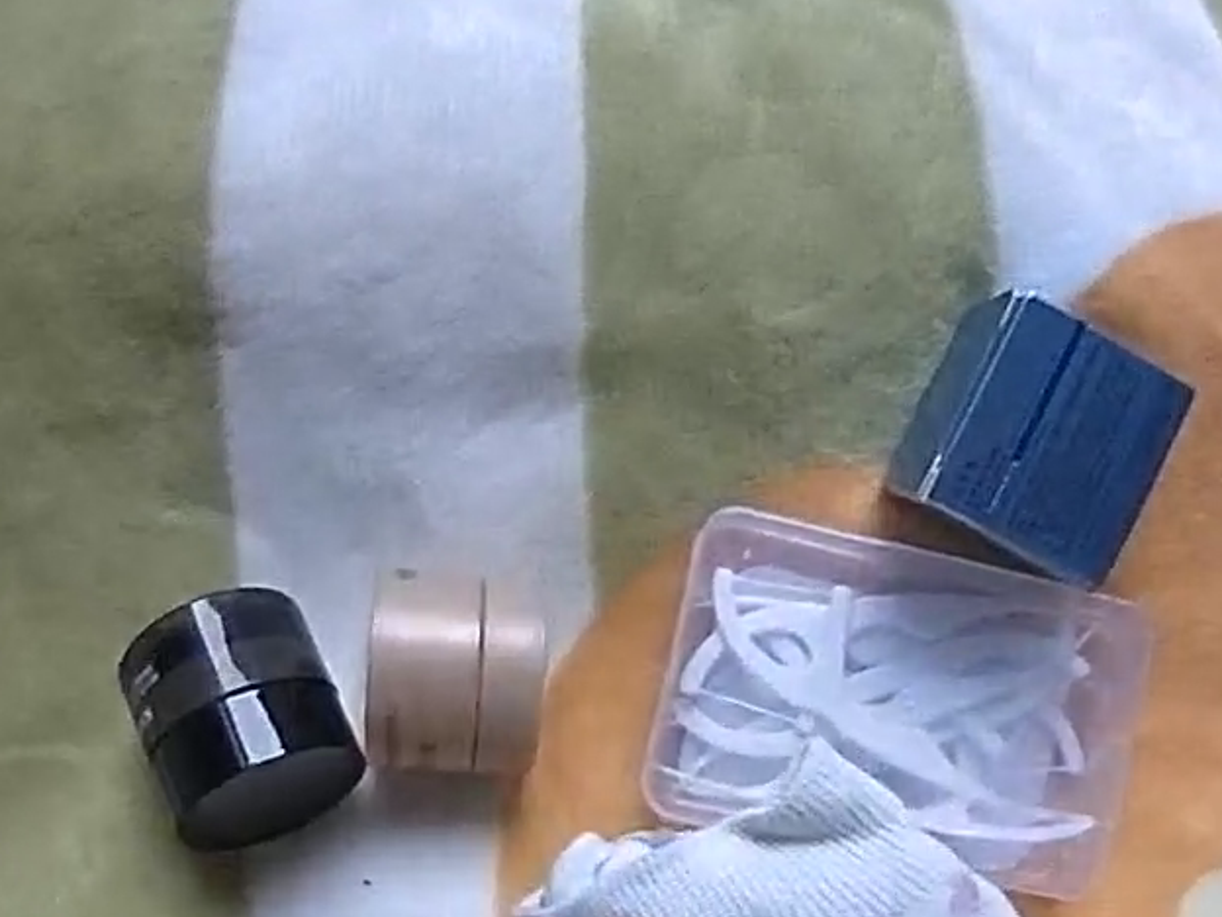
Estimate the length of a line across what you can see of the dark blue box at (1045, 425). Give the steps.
Actual span ≈ 4.0 cm
Edges: (982, 547), (1097, 328)
Span in pixels = √((1097 - 982)² + (547 - 328)²) = 247 px
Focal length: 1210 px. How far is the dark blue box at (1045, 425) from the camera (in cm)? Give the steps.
Depth = focal length · actual span / span in pixels = 1210 · 4.0 / 247 = 19.6 cm
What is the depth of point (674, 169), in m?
0.20
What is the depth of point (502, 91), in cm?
20.0
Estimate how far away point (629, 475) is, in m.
0.21
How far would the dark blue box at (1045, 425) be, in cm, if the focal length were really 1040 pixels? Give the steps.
Depth = focal length · actual span / span in pixels = 1040 · 4.0 / 247 = 16.8 cm
